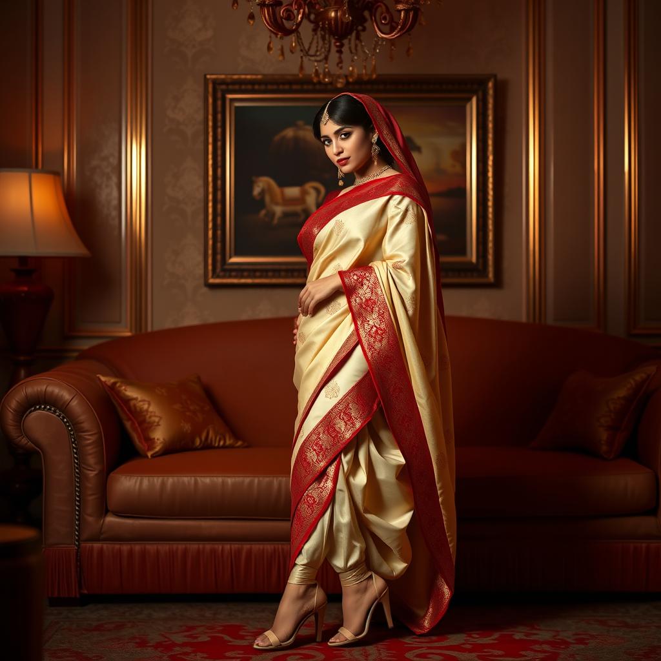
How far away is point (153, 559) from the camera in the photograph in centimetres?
302

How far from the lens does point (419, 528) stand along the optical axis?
2605 mm

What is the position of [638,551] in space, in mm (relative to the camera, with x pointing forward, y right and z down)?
(3037, 1082, 778)

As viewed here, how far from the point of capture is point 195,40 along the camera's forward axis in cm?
423

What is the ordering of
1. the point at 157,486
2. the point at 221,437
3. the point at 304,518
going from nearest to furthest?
1. the point at 304,518
2. the point at 157,486
3. the point at 221,437

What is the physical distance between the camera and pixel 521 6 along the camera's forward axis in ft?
13.8

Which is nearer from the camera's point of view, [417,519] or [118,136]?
[417,519]

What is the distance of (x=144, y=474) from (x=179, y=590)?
1.40 ft

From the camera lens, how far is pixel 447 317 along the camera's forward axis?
161 inches

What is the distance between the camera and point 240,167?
423 centimetres

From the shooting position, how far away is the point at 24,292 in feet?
12.6

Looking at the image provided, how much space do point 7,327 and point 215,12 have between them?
1.82m

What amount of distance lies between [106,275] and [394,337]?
219 cm

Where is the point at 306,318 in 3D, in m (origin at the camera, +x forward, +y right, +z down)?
(2.65, -0.07, -0.04)

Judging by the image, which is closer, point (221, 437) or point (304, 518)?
point (304, 518)

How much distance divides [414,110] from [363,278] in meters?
1.94

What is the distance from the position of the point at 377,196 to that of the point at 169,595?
166cm

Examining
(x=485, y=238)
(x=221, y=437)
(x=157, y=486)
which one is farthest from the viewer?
(x=485, y=238)

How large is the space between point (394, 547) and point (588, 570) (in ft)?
3.03

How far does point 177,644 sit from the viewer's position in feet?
8.51

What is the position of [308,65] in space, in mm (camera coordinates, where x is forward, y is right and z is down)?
(4207, -105, -1291)

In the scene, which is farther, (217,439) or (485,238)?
(485,238)

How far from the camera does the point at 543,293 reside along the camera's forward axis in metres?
4.25
